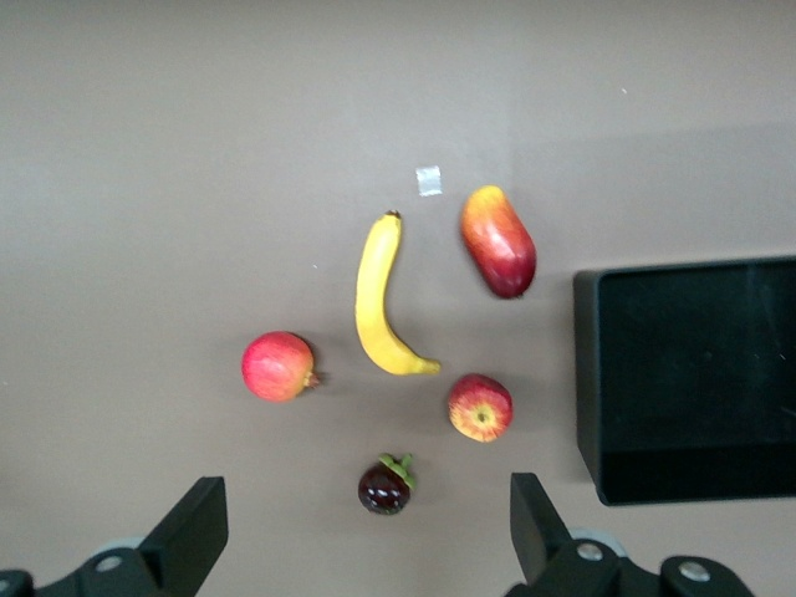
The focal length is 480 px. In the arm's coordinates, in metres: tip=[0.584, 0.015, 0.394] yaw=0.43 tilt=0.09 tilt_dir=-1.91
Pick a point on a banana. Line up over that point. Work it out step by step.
Banana: at (386, 348)
Spot straight below the gripper: (415, 303)
Offset right in the image ~ -0.033 m
Offset up in the image ~ -0.044 m
Image right, in the arm's axes = (cos(yaw), sin(yaw)) = (cos(0.43), sin(0.43)) = (0.909, 0.417)
Image up, in the arm's axes = (-sin(yaw), cos(yaw)) = (-0.417, 0.909)
Move = offset right * image right + offset up * image up = -0.033 * (0.909, 0.417) + (-0.044) * (-0.417, 0.909) = (-0.012, -0.054) m
Target = tip + move = (0.584, 0.015) + (-0.012, -0.054) = (0.572, -0.039) m
Distance to move = sqrt((-0.012)**2 + (-0.054)**2) = 0.055 m
Already lined up (within 0.02 m)? 0.055 >= 0.02, so no
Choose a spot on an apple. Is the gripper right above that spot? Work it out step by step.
Apple: at (479, 403)
Spot straight below the gripper: (415, 303)
Offset right in the image ~ 0.068 m
Offset up in the image ~ -0.098 m
Image right, in the arm's axes = (cos(yaw), sin(yaw)) = (cos(0.43), sin(0.43)) = (0.909, 0.417)
Image up, in the arm's axes = (-sin(yaw), cos(yaw)) = (-0.417, 0.909)
Move = offset right * image right + offset up * image up = 0.068 * (0.909, 0.417) + (-0.098) * (-0.417, 0.909) = (0.103, -0.061) m
Target = tip + move = (0.584, 0.015) + (0.103, -0.061) = (0.687, -0.046) m
Distance to move = sqrt(0.103**2 + (-0.061)**2) = 0.120 m
Lined up (within 0.02 m)? 0.120 >= 0.02, so no
